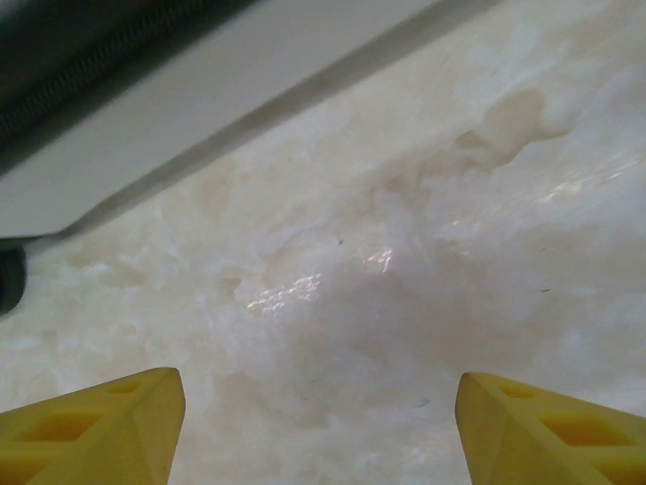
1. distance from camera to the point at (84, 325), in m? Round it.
The camera is 0.23m from the point at (84, 325).
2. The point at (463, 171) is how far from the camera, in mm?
The depth is 176mm.
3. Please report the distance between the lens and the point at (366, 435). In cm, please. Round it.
Depth: 19cm.
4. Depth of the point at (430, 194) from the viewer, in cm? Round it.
Approximately 18cm.
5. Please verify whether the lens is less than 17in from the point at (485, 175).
Yes
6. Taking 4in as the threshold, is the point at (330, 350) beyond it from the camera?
Yes
